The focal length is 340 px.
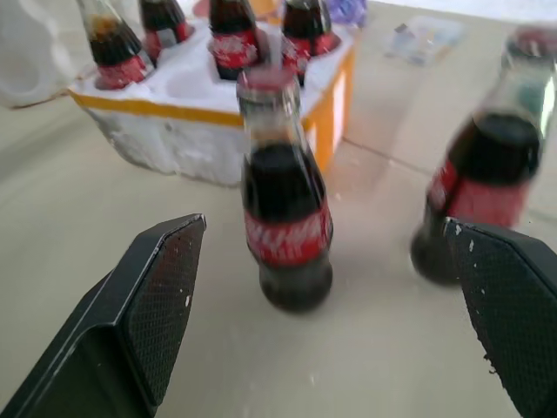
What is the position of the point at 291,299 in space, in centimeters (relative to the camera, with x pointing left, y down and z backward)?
(-1.3, 6.8, -25.4)

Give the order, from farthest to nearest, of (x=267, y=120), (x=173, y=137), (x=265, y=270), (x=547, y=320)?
(x=173, y=137) → (x=265, y=270) → (x=267, y=120) → (x=547, y=320)

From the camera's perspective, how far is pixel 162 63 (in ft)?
1.184

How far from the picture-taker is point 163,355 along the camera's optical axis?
0.227 ft

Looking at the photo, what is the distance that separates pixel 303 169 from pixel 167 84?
0.219m

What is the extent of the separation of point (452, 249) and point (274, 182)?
9.9 cm

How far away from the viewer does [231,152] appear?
0.309 m

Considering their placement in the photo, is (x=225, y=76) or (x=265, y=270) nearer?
(x=265, y=270)

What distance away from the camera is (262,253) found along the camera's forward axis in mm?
211

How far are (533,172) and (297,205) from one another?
13.7 cm

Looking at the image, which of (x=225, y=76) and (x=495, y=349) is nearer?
(x=495, y=349)

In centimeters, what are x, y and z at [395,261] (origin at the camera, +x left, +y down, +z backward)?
(-10.3, 4.6, -29.2)

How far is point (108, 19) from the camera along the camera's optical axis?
310 millimetres

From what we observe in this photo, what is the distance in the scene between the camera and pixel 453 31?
543 mm

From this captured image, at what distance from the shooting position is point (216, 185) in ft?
1.212

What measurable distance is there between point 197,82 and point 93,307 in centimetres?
33.4

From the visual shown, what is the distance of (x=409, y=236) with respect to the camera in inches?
12.05

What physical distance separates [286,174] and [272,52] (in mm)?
251

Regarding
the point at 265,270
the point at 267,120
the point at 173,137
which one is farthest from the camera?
the point at 173,137

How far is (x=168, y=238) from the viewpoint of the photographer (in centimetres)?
7.7

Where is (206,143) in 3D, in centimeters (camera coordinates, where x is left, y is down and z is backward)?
(6.2, -5.9, -31.1)

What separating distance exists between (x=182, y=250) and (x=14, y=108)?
0.628 metres

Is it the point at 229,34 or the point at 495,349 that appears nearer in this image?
the point at 495,349
